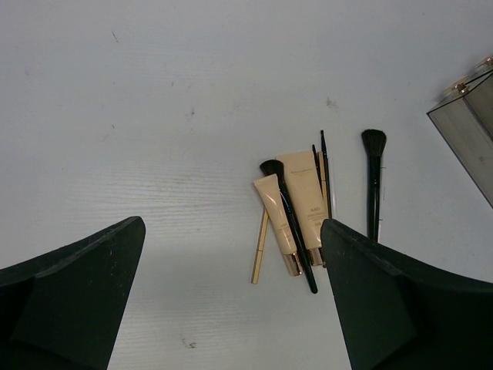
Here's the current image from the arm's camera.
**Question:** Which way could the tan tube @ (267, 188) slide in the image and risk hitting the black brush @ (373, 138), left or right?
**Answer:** right

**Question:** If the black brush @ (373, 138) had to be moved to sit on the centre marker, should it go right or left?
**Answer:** left

